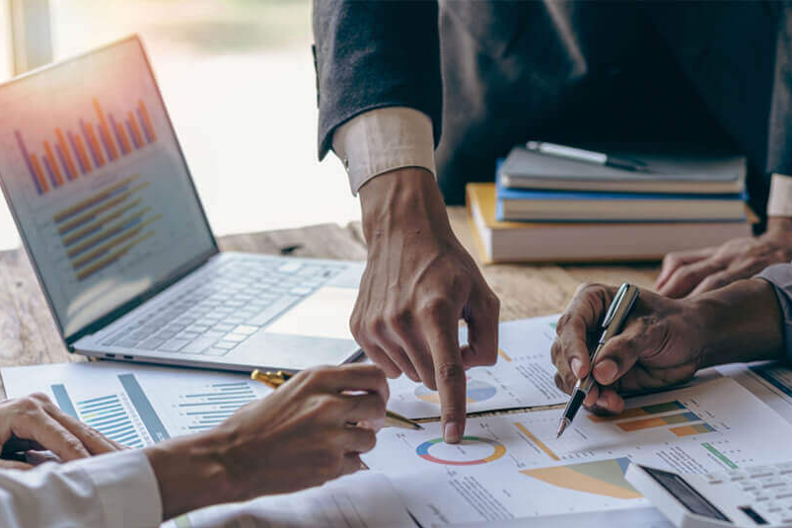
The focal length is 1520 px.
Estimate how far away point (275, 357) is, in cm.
114.6
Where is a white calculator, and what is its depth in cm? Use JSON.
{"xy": [762, 505], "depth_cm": 91.1}
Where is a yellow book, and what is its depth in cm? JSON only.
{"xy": [585, 235], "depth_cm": 139.6}
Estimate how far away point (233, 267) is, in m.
1.345
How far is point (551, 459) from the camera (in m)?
0.999
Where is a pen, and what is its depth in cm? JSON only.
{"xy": [284, 377], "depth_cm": 110.9}
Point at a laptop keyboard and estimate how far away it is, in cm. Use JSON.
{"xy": [221, 308], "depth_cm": 124.0}
